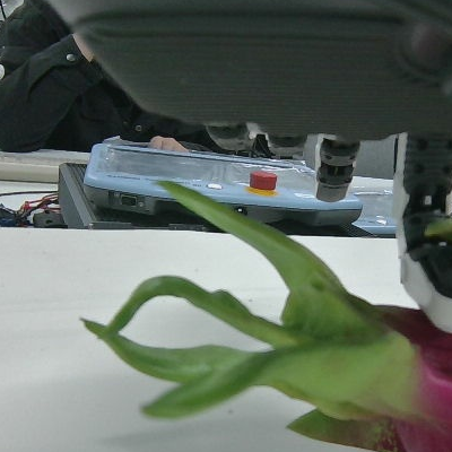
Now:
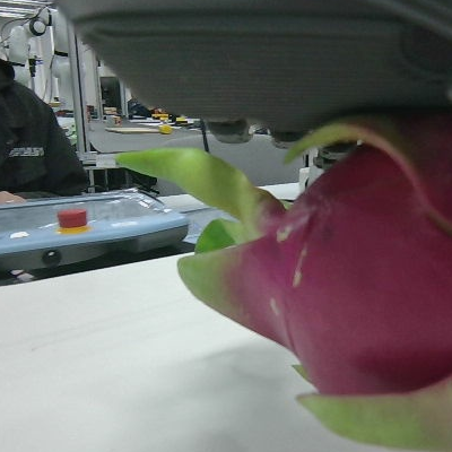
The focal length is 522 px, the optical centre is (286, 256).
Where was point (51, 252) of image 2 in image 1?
[240, 208]
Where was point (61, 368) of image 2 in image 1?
hidden
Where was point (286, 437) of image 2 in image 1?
out of view
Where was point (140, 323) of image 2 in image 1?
hidden
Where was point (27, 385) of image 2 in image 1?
hidden
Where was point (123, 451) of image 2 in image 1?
hidden
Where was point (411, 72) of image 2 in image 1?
on the gripper
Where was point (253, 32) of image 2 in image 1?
on the gripper
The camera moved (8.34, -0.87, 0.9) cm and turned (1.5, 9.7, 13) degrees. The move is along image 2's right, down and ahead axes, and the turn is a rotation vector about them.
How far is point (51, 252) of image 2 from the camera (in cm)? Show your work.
Same point in image 1: (240, 208)
Lens distortion: small
Corrected for the turn = (240, 208) rotated by (-1.5, -9.7, -13) degrees = (141, 242)
Parallax in x = 141 - 51 = 90 px
Pixels from centre = 141 - 286 = -145 px
Depth = (focal length × move right - pixels from centre × move ahead) / parallax = (522 × 8.34 - (-145) × 0.9) / 90 = (4353.48 - (-130.5)) / 90 = 4483.98 / 90 = 49.8 cm
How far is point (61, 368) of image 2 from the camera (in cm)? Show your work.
Same point in image 1: hidden, so can't triangulate
Estimated depth ≈ 30.0 cm
